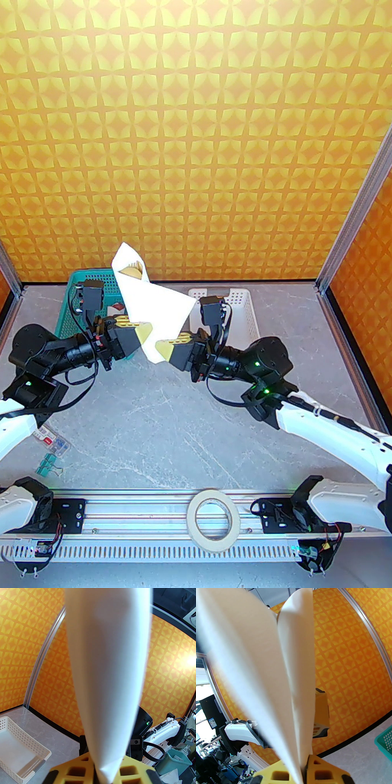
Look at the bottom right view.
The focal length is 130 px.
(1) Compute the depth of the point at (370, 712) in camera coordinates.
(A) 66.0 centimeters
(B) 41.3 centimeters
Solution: (A) 66.0 centimeters
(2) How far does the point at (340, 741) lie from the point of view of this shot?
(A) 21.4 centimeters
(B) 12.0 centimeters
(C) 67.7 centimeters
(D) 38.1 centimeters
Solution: (C) 67.7 centimeters
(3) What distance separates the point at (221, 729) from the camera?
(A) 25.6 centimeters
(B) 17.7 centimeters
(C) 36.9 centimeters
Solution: (C) 36.9 centimeters
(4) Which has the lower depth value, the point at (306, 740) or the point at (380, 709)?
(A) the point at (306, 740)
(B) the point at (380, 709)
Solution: (A) the point at (306, 740)
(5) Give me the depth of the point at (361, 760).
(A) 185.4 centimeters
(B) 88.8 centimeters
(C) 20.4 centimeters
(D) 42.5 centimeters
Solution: (D) 42.5 centimeters
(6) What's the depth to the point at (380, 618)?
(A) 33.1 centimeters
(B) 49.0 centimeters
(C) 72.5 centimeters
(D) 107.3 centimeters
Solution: (B) 49.0 centimeters
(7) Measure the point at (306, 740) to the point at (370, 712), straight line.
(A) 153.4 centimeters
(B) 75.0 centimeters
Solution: (B) 75.0 centimeters
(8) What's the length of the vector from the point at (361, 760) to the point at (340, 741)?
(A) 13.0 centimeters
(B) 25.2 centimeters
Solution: (B) 25.2 centimeters
